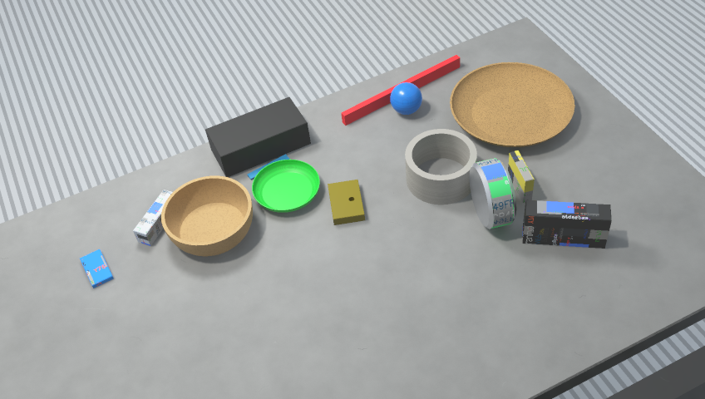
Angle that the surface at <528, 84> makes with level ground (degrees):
25
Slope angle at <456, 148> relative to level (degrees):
90
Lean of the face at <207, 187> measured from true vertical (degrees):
10
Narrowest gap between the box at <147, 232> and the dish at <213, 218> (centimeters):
0.5
